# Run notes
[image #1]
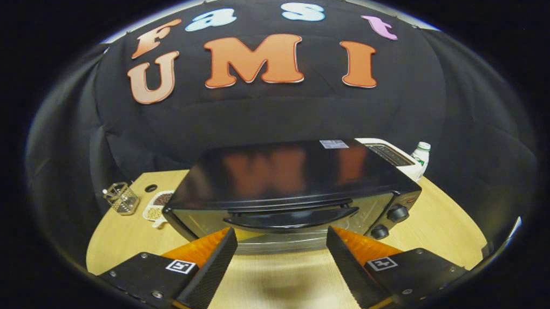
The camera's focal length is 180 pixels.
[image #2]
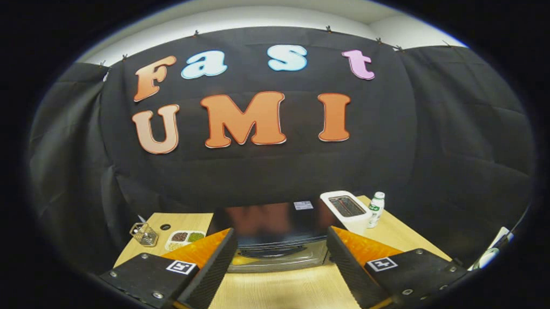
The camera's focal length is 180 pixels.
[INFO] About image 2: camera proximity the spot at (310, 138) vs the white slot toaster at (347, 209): The white slot toaster at (347, 209)
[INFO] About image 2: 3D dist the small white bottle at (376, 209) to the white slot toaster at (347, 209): 13.1 cm
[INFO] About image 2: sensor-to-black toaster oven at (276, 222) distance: 45.0 cm
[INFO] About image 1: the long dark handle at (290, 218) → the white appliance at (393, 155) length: 38.4 cm
